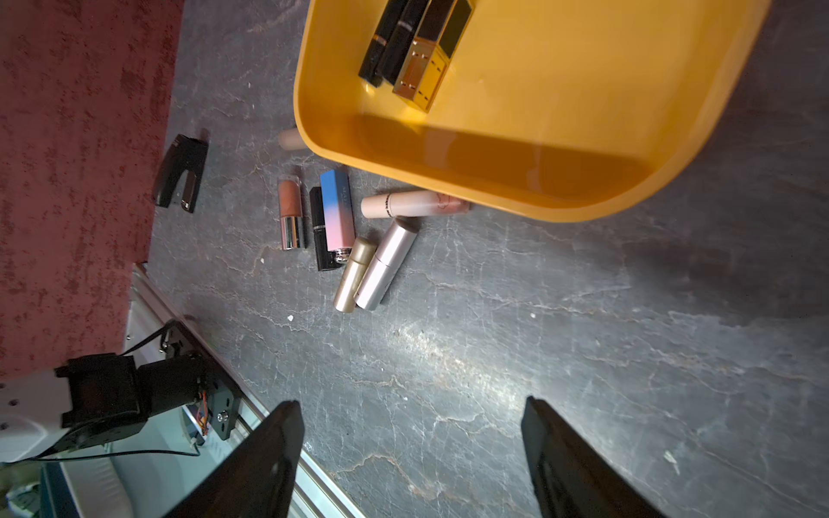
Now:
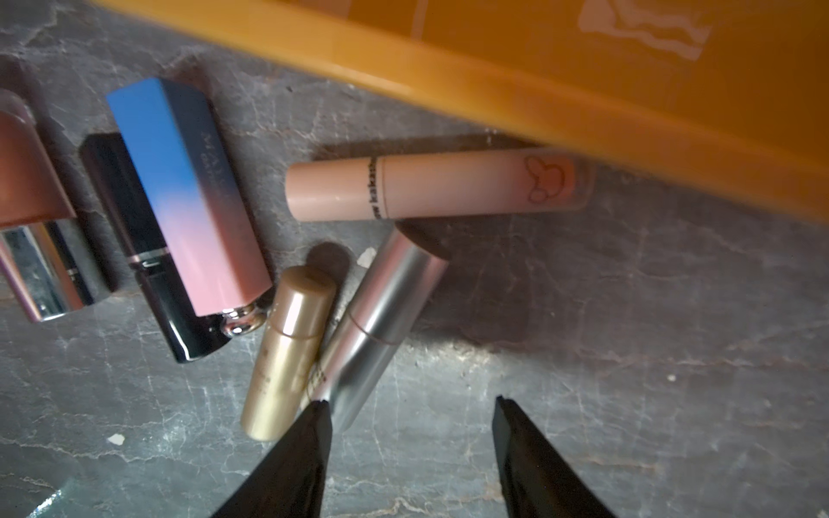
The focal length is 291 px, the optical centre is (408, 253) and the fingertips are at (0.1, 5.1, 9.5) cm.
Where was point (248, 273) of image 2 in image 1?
[346, 236]
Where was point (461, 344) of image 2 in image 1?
[426, 283]
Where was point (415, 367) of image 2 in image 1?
[406, 294]
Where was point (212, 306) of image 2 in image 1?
[333, 247]
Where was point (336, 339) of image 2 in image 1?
[371, 265]
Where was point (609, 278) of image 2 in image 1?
[492, 252]
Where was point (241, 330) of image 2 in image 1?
[340, 259]
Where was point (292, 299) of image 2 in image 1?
[358, 245]
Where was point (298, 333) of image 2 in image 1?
[359, 261]
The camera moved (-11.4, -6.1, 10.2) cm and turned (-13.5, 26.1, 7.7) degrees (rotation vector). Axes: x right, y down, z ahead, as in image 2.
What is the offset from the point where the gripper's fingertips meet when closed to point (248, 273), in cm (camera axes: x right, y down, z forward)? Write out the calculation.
Match in image 1: (346, 236)
Lens distortion: small
Without the rotation = (346, 236) rotated by (13.5, -26.1, -7.7) degrees = (164, 172)
Parallax in y = 172 - 273 = -101 px
Pixels from centre = 172 - 253 = -81 px
Depth = (focal length · move down - pixels from centre · move ahead) / parallax = (291 · (-6.1) - (-81) · 10.2) / (-101) = (-1775.1 - (-826.2)) / (-101) = -948.9 / (-101) = 9.4 cm
Right of the camera = (x - centre x) · depth / focal length = (248 - 408) · 9.4 / 291 = -5.2 cm
Down from the camera = (y - centre y) · depth / focal length = (273 - 253) · 9.4 / 291 = 0.6 cm
From the fingertips = (right, down, depth) - fingertips = (-5.2, 0.6, 9.4) - (0.1, 5.1, 9.5) = (-5.3, -4.5, -0.1) cm
Between the fingers? no
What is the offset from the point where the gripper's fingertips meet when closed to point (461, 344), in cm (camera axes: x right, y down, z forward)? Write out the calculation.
Match in image 1: (426, 283)
Lens distortion: small
Without the rotation = (426, 283) rotated by (13.5, -26.1, -7.7) degrees = (286, 219)
Parallax in x = 286 - 461 = -175 px
Pixels from centre = 286 - 408 = -122 px
Depth = (focal length · move right - pixels from centre · move ahead) / parallax = (291 · (-11.4) - (-122) · 10.2) / (-175) = (-3317.4 - (-1244.4)) / (-175) = -2073 / (-175) = 11.8 cm
Right of the camera ≈ 2.2 cm
Down from the camera ≈ 3.5 cm
From the fingertips = (right, down, depth) - fingertips = (2.2, 3.5, 11.8) - (0.1, 5.1, 9.5) = (2.1, -1.6, 2.3) cm
Between the fingers? no
